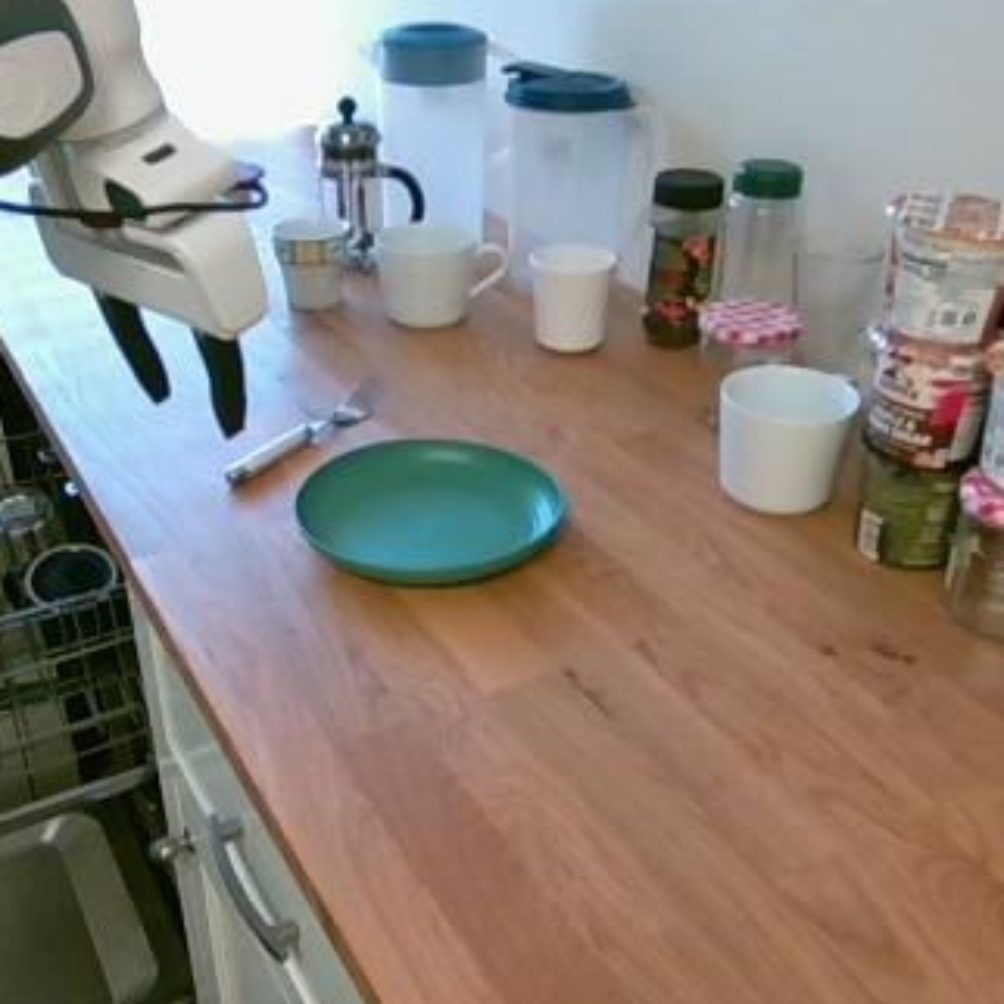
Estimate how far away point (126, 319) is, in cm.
84.1
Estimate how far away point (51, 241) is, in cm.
82.7
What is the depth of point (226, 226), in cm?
71.5
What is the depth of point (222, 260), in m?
0.716
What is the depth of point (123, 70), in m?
0.686
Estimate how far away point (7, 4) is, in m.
0.607
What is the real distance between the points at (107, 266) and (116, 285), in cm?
1.3
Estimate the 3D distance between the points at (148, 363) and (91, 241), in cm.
10.5
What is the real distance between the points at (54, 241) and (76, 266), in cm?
2.3
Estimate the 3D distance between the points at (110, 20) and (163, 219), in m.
0.109
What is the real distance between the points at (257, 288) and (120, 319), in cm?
15.5
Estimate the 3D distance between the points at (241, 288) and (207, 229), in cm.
4.0
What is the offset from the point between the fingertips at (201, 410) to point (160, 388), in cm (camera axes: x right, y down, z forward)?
-3.3, -1.8, 1.6
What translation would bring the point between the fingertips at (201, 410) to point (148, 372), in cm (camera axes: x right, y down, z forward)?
-3.9, -2.8, 0.3
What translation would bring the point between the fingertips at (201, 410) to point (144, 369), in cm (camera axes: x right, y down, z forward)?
-4.1, -2.9, 0.0
